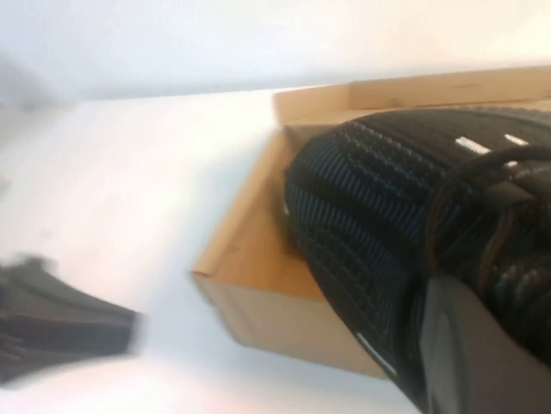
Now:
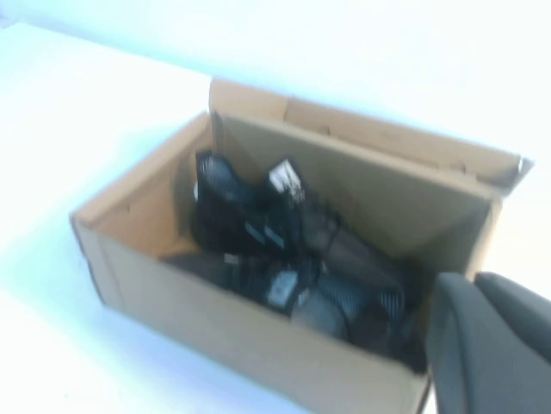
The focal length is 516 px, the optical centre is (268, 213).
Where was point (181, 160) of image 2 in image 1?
[272, 184]
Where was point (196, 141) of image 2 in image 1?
[277, 160]
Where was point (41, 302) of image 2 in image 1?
[186, 355]
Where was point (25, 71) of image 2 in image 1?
[97, 144]
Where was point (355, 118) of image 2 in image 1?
[423, 81]
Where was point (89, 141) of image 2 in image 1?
[175, 191]
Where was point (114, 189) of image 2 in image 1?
[220, 233]
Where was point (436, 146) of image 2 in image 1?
[520, 81]
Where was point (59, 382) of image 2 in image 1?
out of view
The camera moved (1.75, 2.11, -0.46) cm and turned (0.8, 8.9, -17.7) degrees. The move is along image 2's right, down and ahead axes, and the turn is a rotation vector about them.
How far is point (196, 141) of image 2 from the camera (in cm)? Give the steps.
Match in image 1: (277, 160)
Lens distortion: small
Without the rotation = (277, 160) rotated by (-0.8, -8.9, 17.7) degrees = (212, 160)
Disparity in y = 160 - 141 = 19 px
Pixels from centre = 160 - 213 = -53 px
Depth = (focal length · move down - pixels from centre · move ahead) / disparity = (516 · 2.11 - (-53) · (-0.46)) / 19 = (1088.76 - 24.38) / 19 = 1064.38 / 19 = 56.0 cm
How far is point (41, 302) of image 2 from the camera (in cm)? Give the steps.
Match in image 1: (186, 355)
Lens distortion: small
Without the rotation = (186, 355) rotated by (-0.8, -8.9, 17.7) degrees = (59, 323)
Disparity in y = 323 - 302 = 21 px
Pixels from centre = 323 - 213 = 110 px
Depth = (focal length · move down - pixels from centre · move ahead) / disparity = (516 · 2.11 - 110 · (-0.46)) / 21 = (1088.76 - (-50.6)) / 21 = 1139.36 / 21 = 54.3 cm
